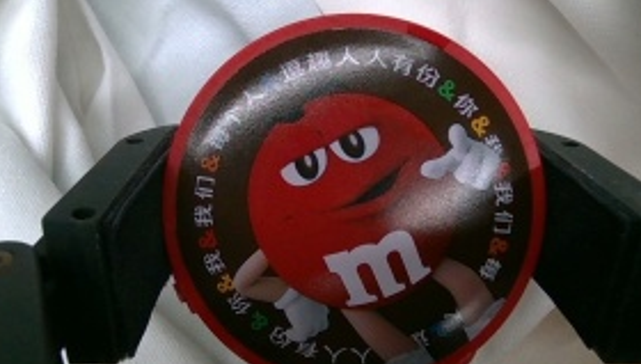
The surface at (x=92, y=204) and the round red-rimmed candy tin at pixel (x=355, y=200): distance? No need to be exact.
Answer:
roughly 4 cm
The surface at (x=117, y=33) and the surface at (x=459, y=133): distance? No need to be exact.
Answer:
roughly 15 cm
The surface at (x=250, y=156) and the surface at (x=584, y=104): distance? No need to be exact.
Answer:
roughly 13 cm
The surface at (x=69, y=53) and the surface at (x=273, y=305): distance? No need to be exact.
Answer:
roughly 13 cm
